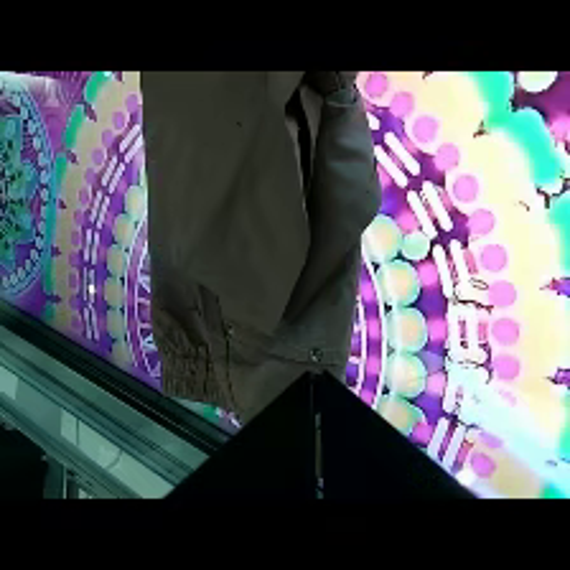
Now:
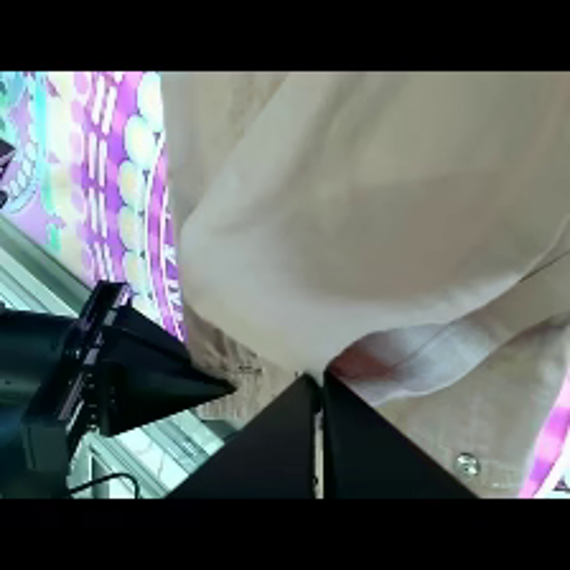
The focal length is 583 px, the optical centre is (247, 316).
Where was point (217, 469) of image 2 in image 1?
on the gripper
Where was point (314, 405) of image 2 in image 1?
on the gripper
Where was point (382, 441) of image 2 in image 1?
on the gripper
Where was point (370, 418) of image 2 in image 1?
on the gripper
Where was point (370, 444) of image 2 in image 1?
on the gripper
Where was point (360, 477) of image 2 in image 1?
on the gripper
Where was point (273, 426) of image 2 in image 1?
on the gripper
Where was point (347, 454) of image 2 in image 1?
on the gripper
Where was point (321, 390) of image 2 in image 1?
on the gripper
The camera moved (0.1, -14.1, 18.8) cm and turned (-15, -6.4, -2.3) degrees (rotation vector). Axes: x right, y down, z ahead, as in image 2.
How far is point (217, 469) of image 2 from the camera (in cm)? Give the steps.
Match in image 1: it moves with the camera, so can't triangulate
Estimated depth ≈ 10.7 cm
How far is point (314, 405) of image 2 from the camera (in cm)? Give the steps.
Match in image 1: it moves with the camera, so can't triangulate
Estimated depth ≈ 14.2 cm
